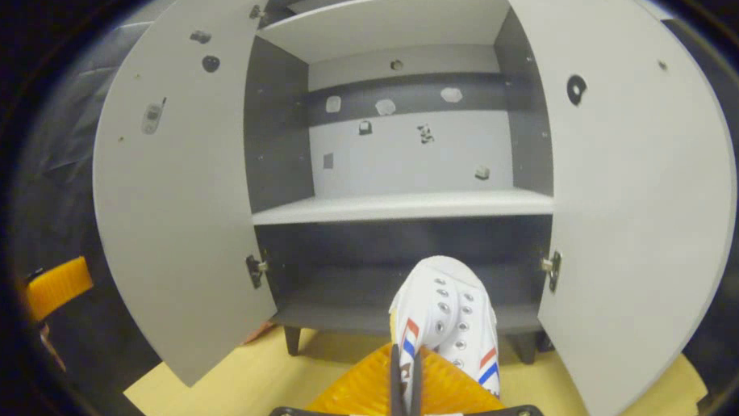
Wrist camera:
For this image, determine the depth of the surface at (548, 363). A rough figure will do.
=> ~30 cm
is the surface at (282, 267) behind the surface at (319, 166) depth-wise
=> no
closer to camera: the surface at (549, 373) or the surface at (271, 91)?
=> the surface at (549, 373)
From the camera's point of view, is the surface at (425, 47) more than 88 cm away?
=> no
Find the distance between the surface at (554, 176) and the camera. A rough figure will do.
=> ~28 cm
